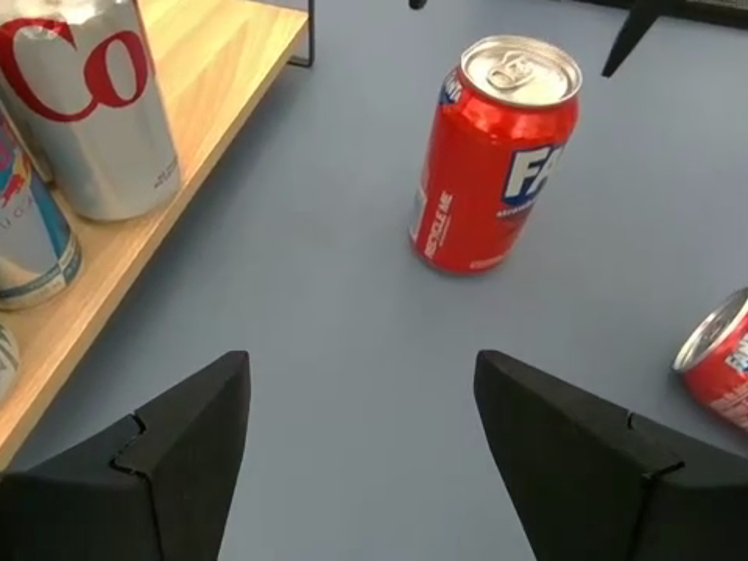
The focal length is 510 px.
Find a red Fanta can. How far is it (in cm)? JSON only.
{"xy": [507, 108], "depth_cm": 21.2}
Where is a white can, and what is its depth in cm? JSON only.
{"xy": [64, 45], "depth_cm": 19.0}
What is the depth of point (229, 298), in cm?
29.7
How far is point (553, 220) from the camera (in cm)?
33.4
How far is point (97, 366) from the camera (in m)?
0.271
